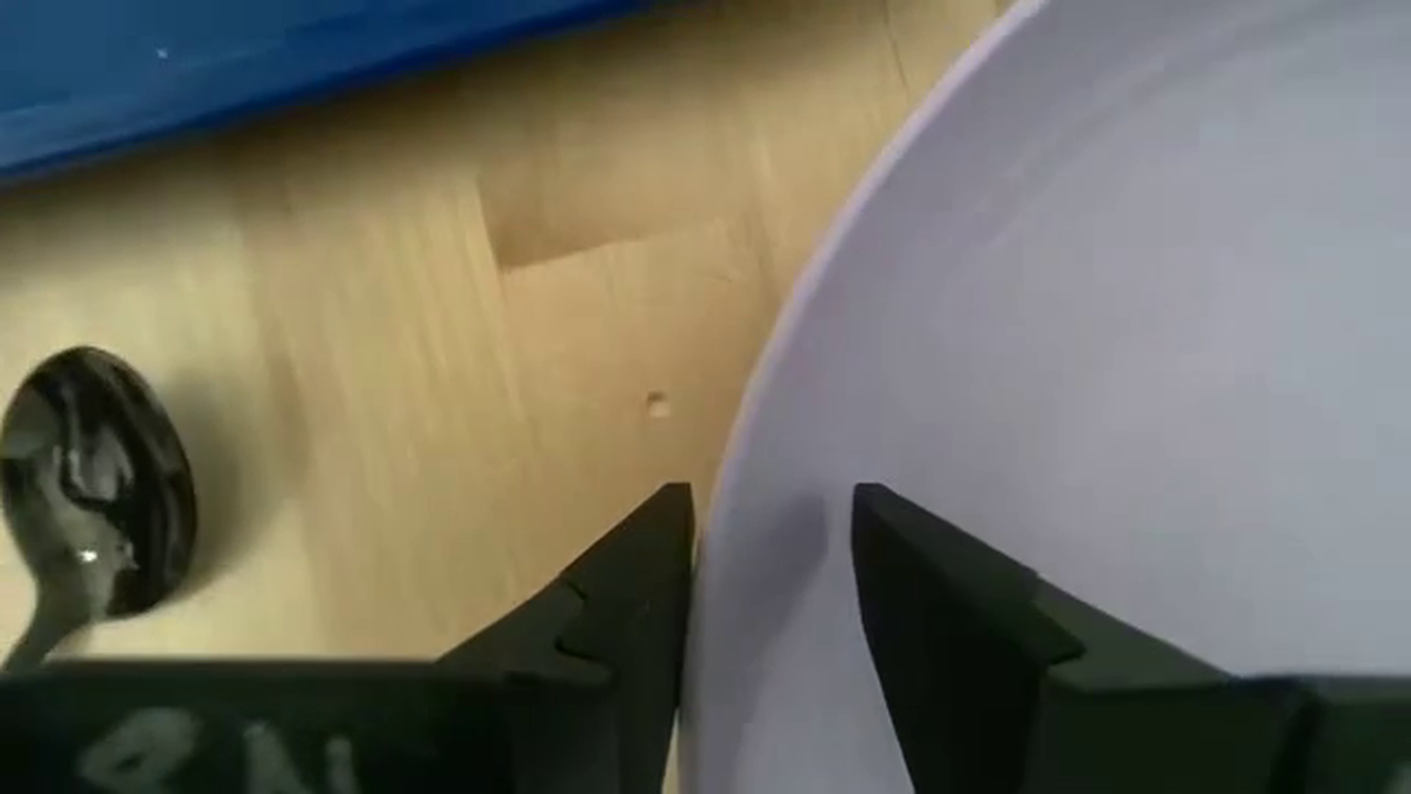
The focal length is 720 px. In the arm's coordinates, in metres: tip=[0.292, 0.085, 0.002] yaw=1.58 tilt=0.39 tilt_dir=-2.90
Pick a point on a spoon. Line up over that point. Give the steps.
Spoon: pixel (95, 470)
Going straight down, the gripper lands at: (772, 517)
Error right in the image ≈ -0.109 m
Error up in the image ≈ 0.006 m
Image right, in the arm's axes = (cos(yaw), sin(yaw)) = (cos(1.58), sin(1.58)) = (-0.009, 1.000)
Image up, in the arm's axes = (-sin(yaw), cos(yaw)) = (-1.000, -0.009)
Move = error right * image right + error up * image up = -0.109 * (-0.009, 1.000) + 0.006 * (-1.000, -0.009) = (-0.005, -0.109) m
Target = tip + move = (0.292, 0.085) + (-0.005, -0.109) = (0.287, -0.024) m
Distance to move = sqrt((-0.005)^2 + (-0.109)^2) = 0.109 m
Already lined up (within 0.02 m)? 0.109 >= 0.02, so no
